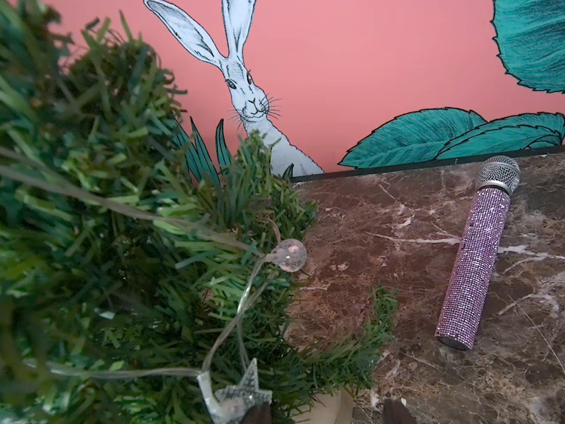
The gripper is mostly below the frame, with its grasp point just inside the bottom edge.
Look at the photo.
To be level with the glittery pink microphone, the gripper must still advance 22 cm.
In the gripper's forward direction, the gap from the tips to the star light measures 2 cm.
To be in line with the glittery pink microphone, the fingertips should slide 16 cm right.
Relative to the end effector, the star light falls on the left.
